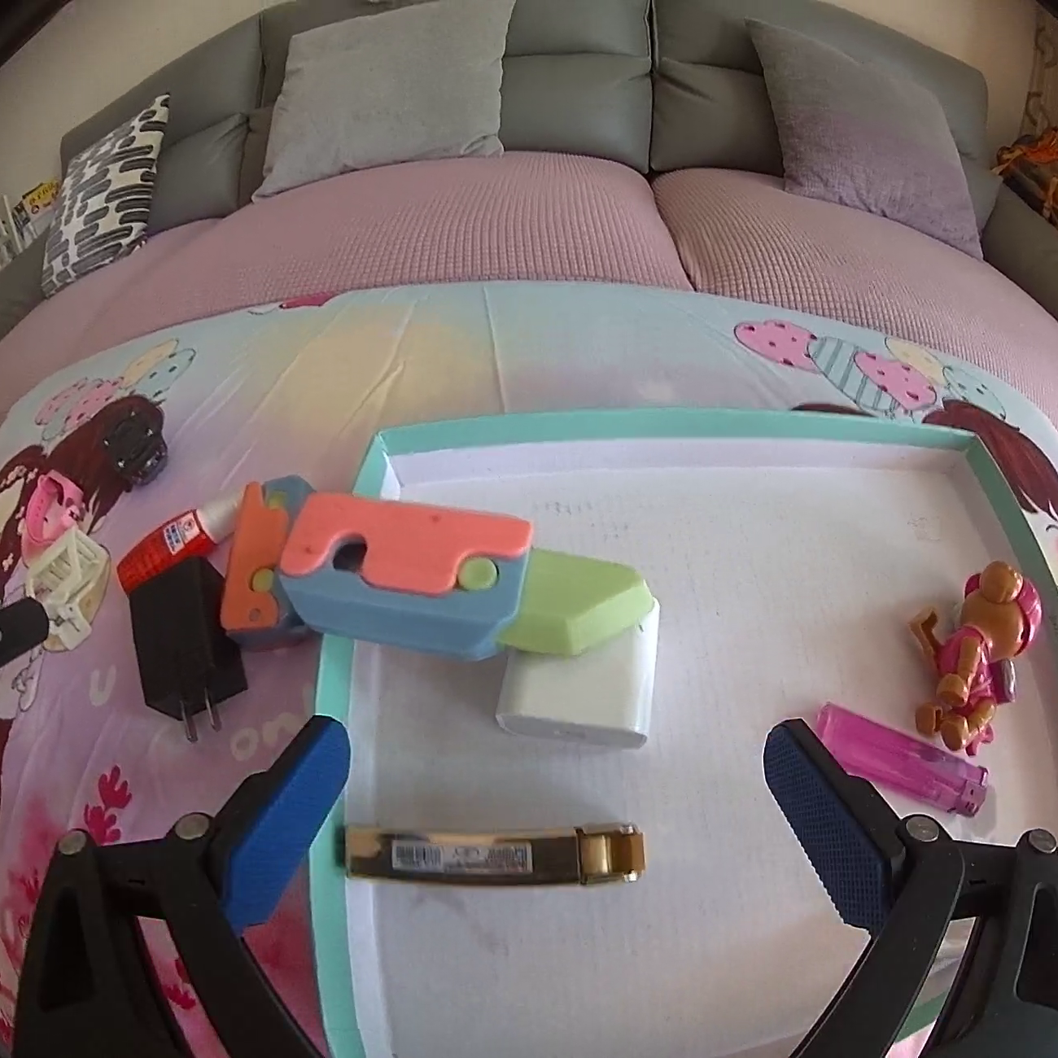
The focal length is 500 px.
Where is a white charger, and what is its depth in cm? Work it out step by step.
Location: (595, 699)
Endpoints: (508, 661), (654, 675)
Size in the image = √((654 - 508)² + (675 - 661)²) = 147 px
Physical size ≈ 3.9 cm
Depth = focal length · physical size / size in the image = 500 · 3.9 / 147 = 13.3 cm
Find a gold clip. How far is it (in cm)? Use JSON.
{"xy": [591, 854], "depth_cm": 11.3}
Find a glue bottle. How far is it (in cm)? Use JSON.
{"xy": [198, 531], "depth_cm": 17.7}
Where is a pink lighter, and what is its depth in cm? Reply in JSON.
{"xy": [871, 751], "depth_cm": 13.1}
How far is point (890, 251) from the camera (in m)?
0.389
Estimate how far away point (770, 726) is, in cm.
14.6
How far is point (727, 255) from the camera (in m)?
0.375
